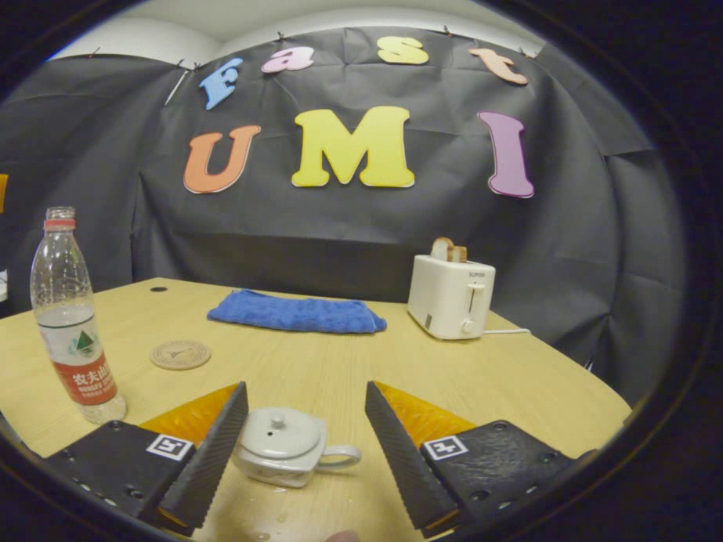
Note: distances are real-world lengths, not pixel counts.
Prompt: What is the distance between pixel [225, 182] and pixel [468, 169], measured point to point?
Response: 74.7 centimeters

Prompt: What is the distance between pixel [199, 440] and pixel [191, 259], measured point to point?
Response: 83.6 centimeters

Prompt: What is the distance between pixel [156, 298] and pixel [406, 442], measured point to point?
Response: 66.7 centimeters

Prompt: How far is pixel [191, 259] from where the picture was taken?
Response: 70.9 centimeters

Prompt: Estimate how far from the lens pixel [468, 169] is.
Response: 57.9 centimeters

Prompt: how far away is pixel [199, 440] from the camera in this shot
Response: 6.3 centimeters

Prompt: distance camera pixel [406, 442]
Response: 7.7 centimeters

Prompt: Please report the distance between the lens and pixel [225, 182].
Response: 68.8 centimeters

